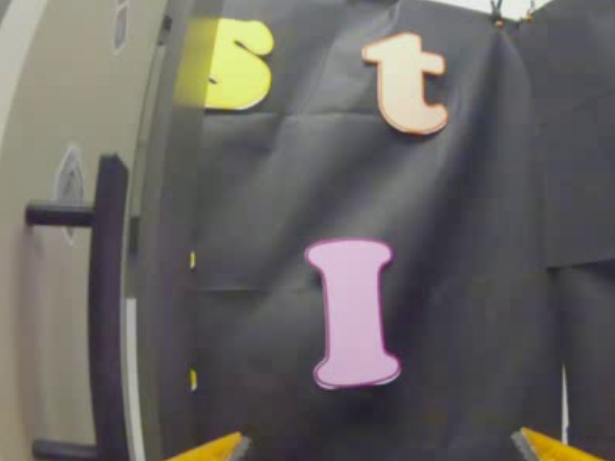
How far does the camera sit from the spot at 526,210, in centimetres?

Around 97.6 centimetres.

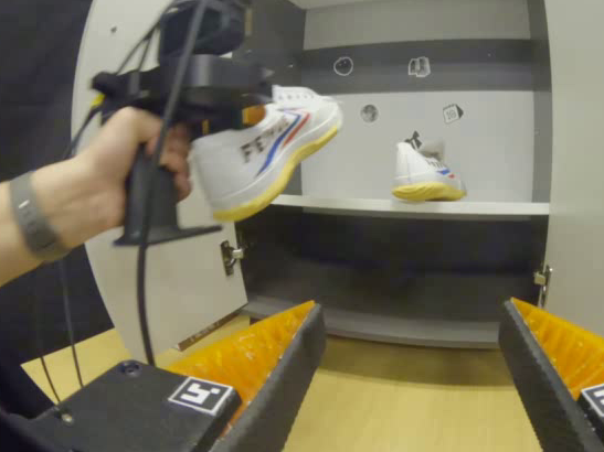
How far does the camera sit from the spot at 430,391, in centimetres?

Around 46.5 centimetres.

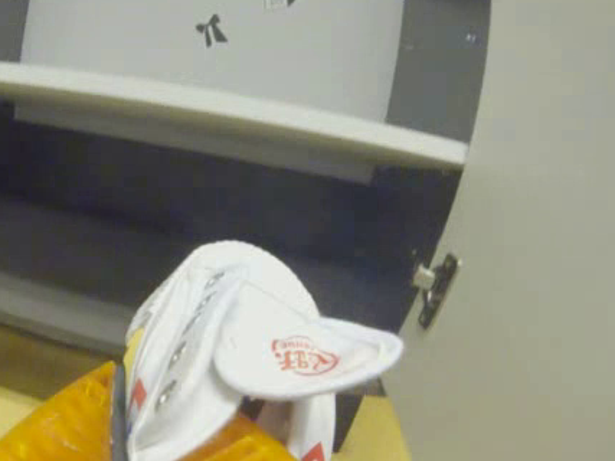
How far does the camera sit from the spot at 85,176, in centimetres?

Around 53.6 centimetres.

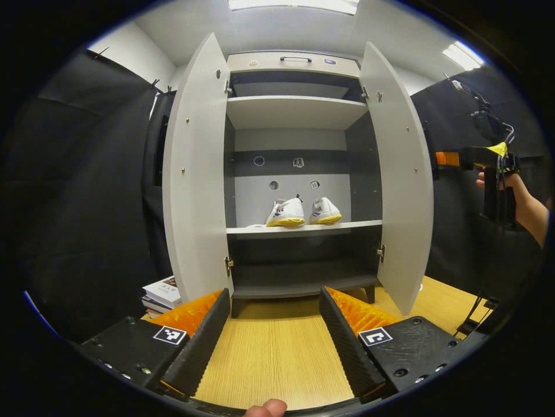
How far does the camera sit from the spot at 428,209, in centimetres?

Around 27.9 centimetres.

